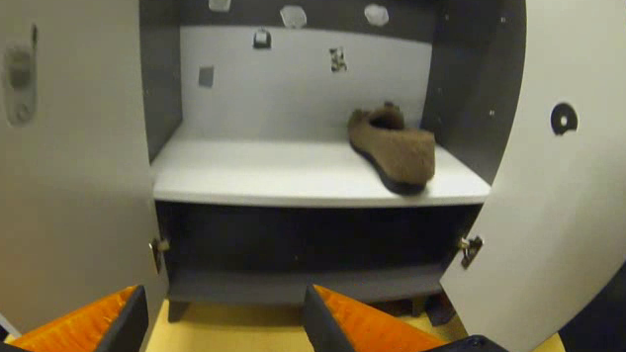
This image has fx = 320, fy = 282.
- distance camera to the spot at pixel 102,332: 8.6 centimeters
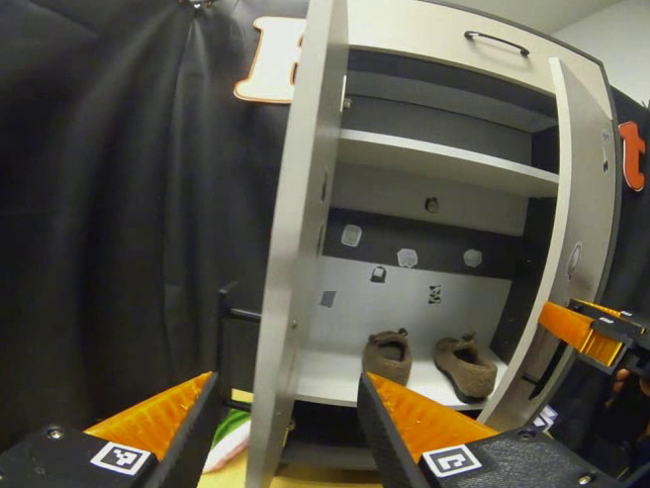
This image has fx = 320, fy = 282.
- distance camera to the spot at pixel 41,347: 31.8 centimeters
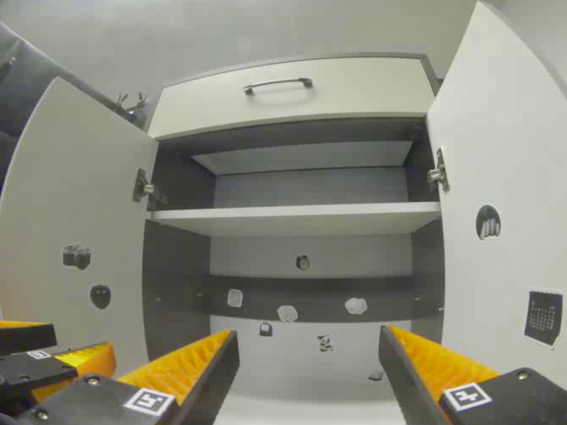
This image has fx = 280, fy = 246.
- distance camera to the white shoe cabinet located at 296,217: 36.5 centimeters
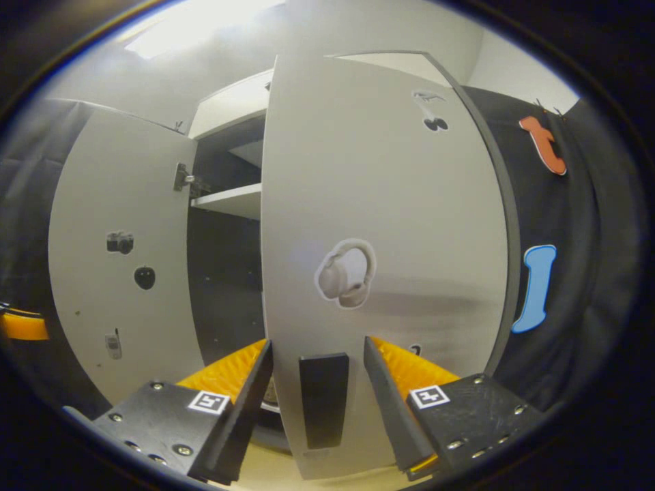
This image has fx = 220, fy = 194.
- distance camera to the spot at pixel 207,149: 35.4 centimeters
